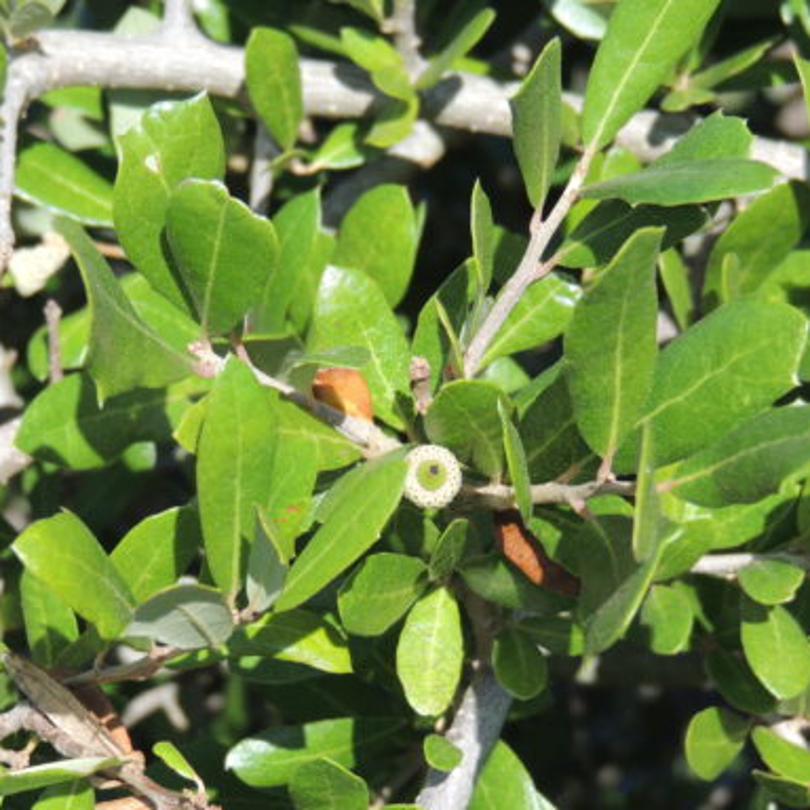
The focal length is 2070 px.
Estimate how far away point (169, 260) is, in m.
0.387
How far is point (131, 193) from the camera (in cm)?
38.0
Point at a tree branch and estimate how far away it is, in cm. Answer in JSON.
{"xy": [1, 195], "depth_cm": 42.8}
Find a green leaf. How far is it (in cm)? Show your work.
Location: (235, 469)
Opposite edges: (224, 591), (243, 363)
Apparent size = sqrt((243 - 224)^2 + (591 - 363)^2) = 229 px
True size ≈ 4.1 cm
Distance from the camera = focal length * true size / apparent size = 2070 * 4.1 / 229 = 37.1 cm
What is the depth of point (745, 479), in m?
0.358
